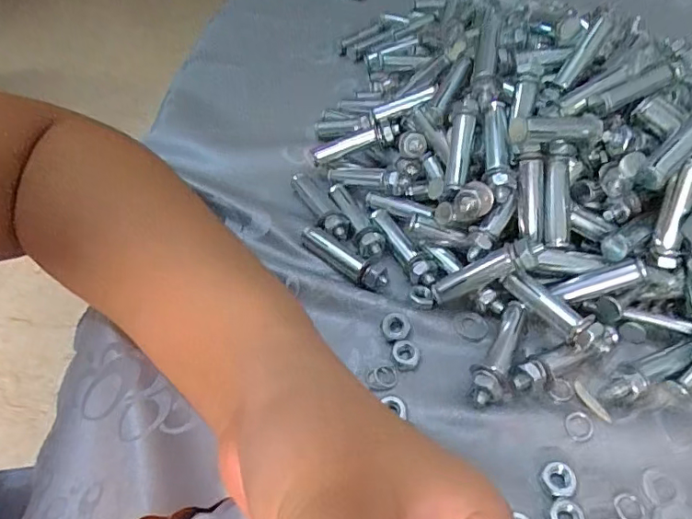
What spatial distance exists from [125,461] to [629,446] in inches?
8.09

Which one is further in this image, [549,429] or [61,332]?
[61,332]

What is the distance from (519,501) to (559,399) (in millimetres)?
48

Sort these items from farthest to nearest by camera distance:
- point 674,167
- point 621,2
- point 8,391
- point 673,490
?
point 8,391
point 621,2
point 674,167
point 673,490

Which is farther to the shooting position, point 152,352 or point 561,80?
point 561,80

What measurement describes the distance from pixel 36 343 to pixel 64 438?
1.049 meters

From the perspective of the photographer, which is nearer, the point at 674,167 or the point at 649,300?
the point at 674,167

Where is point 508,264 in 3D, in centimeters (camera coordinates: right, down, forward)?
(7.4, 0.2, 23.7)

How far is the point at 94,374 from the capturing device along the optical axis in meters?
0.242

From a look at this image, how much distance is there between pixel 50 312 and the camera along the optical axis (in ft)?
3.799

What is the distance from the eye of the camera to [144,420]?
0.220m

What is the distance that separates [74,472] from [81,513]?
17 millimetres

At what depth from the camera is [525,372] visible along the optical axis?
223 mm

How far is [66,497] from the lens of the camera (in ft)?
0.678

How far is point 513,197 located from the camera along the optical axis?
0.251 meters

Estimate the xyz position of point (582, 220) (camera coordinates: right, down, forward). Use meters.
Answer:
(0.117, -0.019, 0.257)

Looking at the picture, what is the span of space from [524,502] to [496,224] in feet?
0.414

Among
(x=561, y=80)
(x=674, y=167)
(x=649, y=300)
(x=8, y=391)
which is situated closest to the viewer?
(x=674, y=167)

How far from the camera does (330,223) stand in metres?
0.281

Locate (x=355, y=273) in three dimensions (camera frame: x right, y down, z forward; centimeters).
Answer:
(0.5, 0.7, 26.5)

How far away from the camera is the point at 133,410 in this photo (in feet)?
0.734

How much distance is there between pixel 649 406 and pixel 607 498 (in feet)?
0.152

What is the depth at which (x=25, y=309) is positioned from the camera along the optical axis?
116.6 cm
